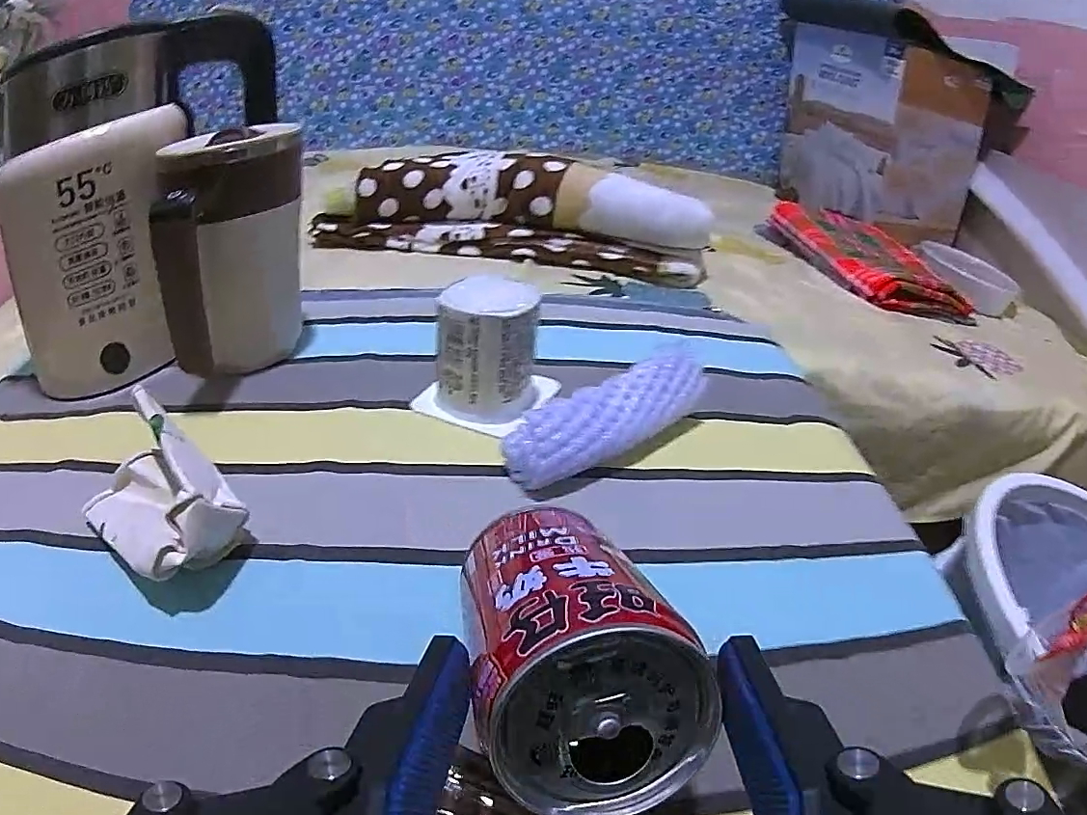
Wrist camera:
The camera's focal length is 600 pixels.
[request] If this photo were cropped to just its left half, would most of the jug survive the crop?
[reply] Yes.
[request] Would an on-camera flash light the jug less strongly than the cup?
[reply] Yes.
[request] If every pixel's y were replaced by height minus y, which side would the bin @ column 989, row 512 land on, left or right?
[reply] Right.
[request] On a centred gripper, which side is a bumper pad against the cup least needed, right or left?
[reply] Left.
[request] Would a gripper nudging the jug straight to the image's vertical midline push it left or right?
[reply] Right.
